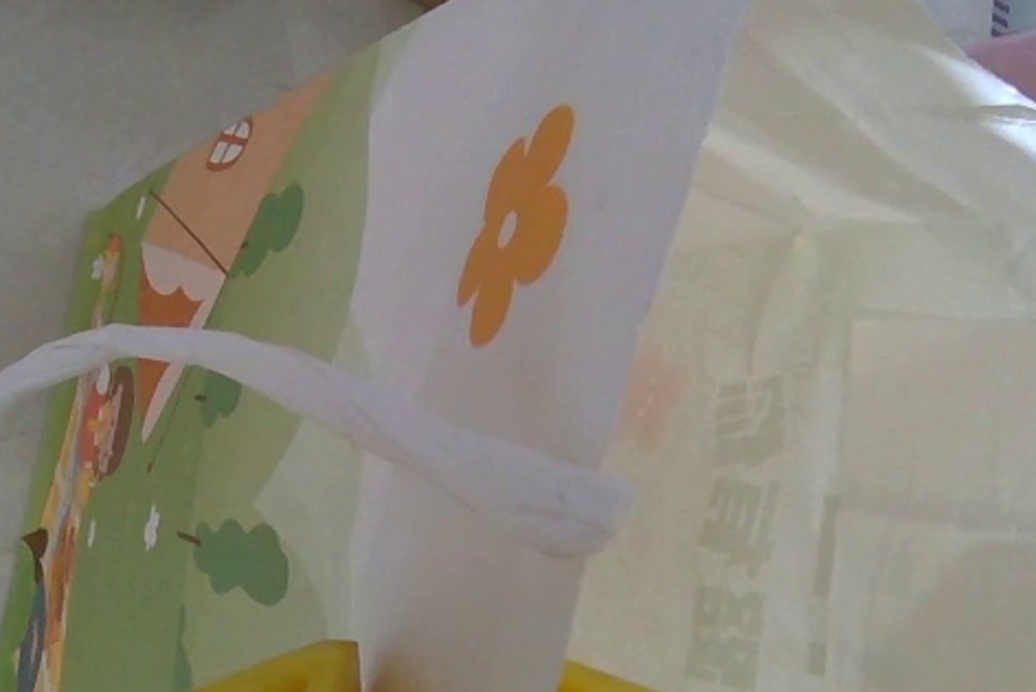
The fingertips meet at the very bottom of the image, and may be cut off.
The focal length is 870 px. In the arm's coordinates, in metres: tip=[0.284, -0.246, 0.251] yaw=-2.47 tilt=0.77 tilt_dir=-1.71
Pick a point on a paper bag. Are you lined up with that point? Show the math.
Paper bag: pixel (519, 249)
Where the gripper would land if lowered straight down: (182, 579)
Gap right in the picture ≈ 0.002 m
Gap up in the picture ≈ 0.046 m
Picture right, in the arm's axes = (cos(yaw), sin(yaw)) = (cos(-2.47), sin(-2.47)) = (-0.783, -0.622)
Picture up, in the arm's axes = (-sin(yaw), cos(yaw)) = (0.622, -0.783)
Move = gap right · picture right + gap up · picture up = 0.002 · (-0.783, -0.622) + 0.046 · (0.622, -0.783) = (0.027, -0.037) m
Target = tip + move = (0.284, -0.246) + (0.027, -0.037) = (0.311, -0.283) m
Length of the move = √(0.027² + (-0.037)²) = 0.046 m
Lined up (within 0.02 m)? 0.046 ≥ 0.02, so no
